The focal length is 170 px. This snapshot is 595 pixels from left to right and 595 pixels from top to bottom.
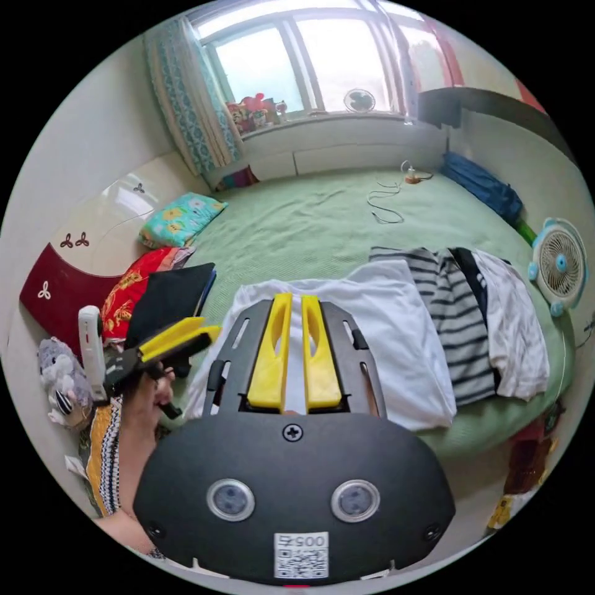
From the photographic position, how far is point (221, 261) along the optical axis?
1.916 ft

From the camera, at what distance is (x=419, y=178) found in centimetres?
70.7

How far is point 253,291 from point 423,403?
0.413 m

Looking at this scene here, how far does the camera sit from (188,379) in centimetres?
34.2

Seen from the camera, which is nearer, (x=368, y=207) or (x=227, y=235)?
(x=368, y=207)

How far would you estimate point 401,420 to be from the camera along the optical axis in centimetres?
20.4

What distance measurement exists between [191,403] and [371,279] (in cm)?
48.9

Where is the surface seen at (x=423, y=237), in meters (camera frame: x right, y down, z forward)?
(0.389, -0.197, 0.436)

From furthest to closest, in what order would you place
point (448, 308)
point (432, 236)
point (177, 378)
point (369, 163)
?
point (369, 163), point (432, 236), point (177, 378), point (448, 308)

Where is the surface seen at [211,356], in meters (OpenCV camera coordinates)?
(-0.194, 0.125, 0.346)

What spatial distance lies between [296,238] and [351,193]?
1.496ft

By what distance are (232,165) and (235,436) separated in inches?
62.48

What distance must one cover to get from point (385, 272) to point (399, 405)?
26.0 centimetres

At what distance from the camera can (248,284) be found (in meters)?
0.462

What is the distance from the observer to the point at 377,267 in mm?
355

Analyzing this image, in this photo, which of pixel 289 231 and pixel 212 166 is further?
pixel 212 166

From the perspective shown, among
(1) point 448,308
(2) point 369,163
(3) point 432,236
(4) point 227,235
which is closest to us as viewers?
(1) point 448,308

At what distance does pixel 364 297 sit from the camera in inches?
12.91

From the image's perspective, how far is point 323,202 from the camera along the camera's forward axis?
718mm

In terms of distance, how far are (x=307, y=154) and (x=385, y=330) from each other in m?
1.311

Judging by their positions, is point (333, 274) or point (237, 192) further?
point (237, 192)

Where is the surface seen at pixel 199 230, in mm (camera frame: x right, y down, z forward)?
(-538, -377, 808)

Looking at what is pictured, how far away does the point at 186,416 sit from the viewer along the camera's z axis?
11.43 inches
